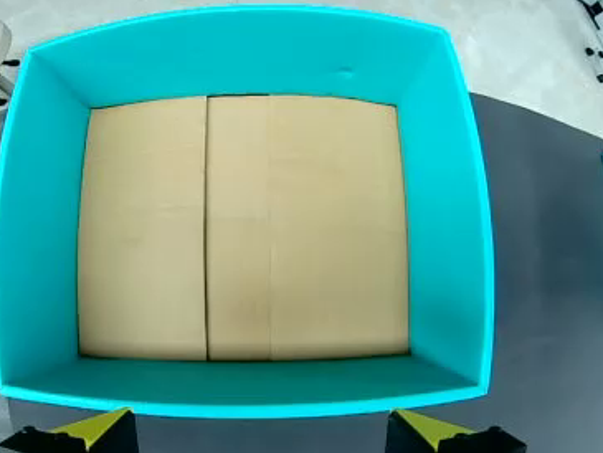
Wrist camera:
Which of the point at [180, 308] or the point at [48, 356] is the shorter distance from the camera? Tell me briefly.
It looks like the point at [48, 356] is nearer.
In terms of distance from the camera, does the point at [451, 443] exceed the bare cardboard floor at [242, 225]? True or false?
False
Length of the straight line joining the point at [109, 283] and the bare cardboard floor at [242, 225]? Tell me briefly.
The distance is about 15.0 cm.
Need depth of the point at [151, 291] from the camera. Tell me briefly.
The camera is 31.9 cm from the point at [151, 291].
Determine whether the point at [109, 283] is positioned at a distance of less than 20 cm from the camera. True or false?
False
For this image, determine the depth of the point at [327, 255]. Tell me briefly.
Roughly 34.8 cm.
